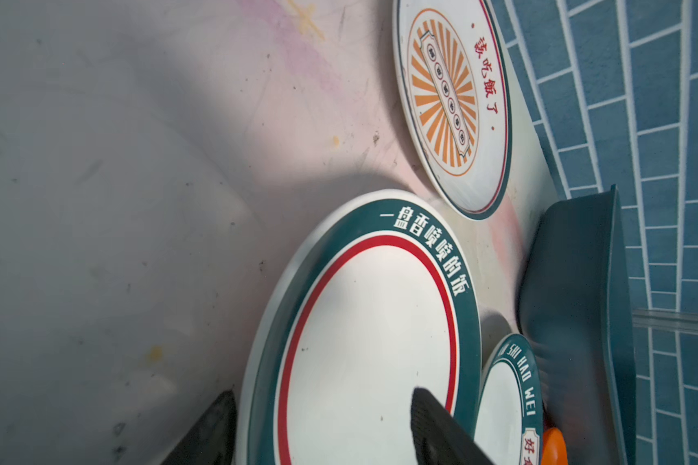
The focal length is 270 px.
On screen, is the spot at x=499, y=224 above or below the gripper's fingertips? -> Above.
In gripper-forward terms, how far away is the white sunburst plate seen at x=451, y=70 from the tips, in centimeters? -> 18.9 centimeters.
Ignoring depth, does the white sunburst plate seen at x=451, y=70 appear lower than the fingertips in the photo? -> No.
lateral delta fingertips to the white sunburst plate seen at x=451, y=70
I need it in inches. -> Right 4.2 inches.
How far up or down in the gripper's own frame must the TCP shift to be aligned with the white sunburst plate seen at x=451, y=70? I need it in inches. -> Up 4.1 inches.
